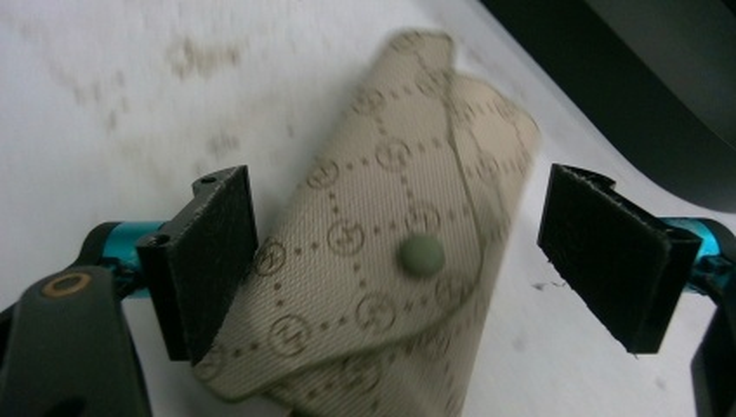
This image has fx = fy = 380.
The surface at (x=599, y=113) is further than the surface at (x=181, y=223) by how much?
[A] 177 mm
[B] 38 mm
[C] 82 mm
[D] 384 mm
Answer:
[C]
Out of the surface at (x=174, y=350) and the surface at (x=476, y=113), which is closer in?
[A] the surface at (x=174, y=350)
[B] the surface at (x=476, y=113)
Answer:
[A]
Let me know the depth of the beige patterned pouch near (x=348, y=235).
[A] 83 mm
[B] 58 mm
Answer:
[A]
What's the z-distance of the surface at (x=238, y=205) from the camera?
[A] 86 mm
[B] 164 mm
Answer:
[A]
